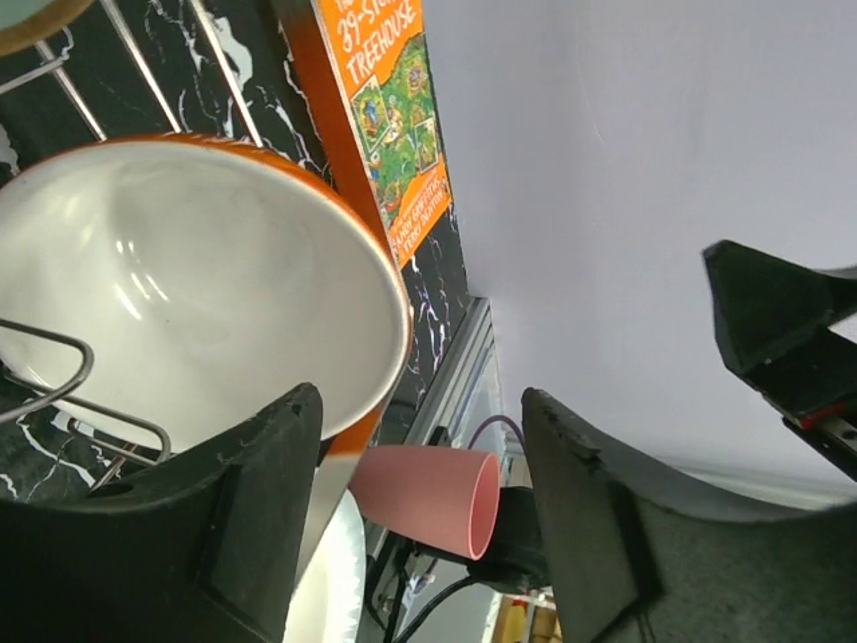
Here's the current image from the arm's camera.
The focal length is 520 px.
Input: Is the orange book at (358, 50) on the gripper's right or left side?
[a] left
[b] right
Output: [a] left
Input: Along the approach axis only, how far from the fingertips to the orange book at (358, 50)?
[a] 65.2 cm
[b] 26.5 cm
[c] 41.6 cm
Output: [b] 26.5 cm
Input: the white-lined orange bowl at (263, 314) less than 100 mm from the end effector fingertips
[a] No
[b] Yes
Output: [b] Yes
